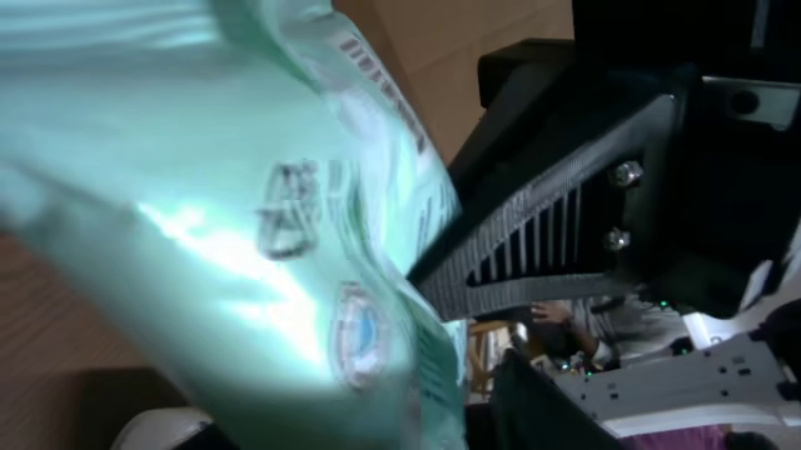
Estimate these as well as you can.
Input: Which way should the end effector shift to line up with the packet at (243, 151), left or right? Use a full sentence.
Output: From the hand's current position, the packet at (243, 151) is to the left.
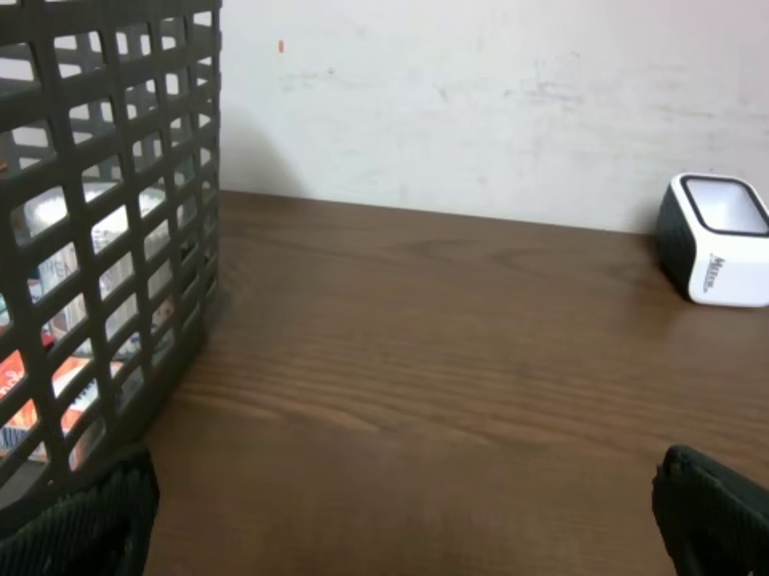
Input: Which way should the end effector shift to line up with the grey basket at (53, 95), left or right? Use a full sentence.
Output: From the hand's current position, the grey basket at (53, 95) is to the left.
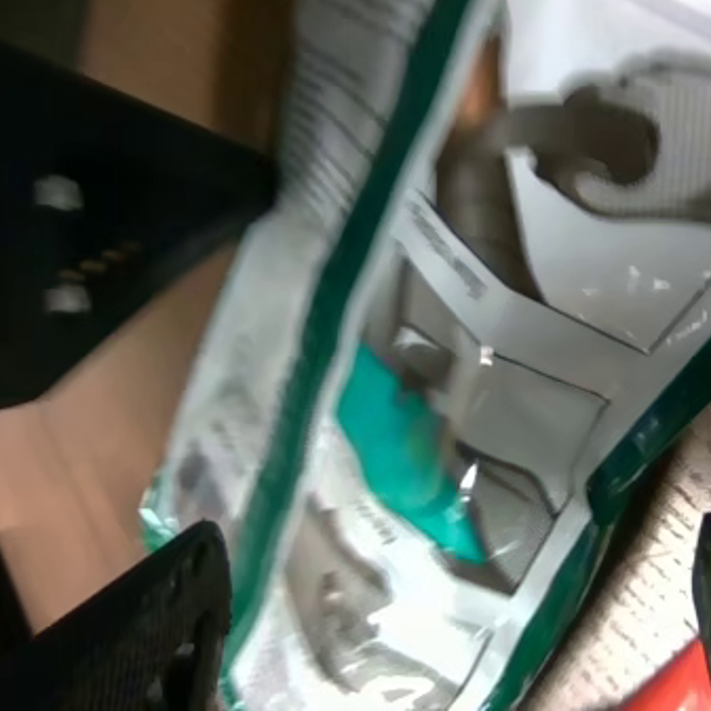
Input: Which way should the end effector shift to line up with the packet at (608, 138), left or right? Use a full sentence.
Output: From the hand's current position, the packet at (608, 138) is to the right.
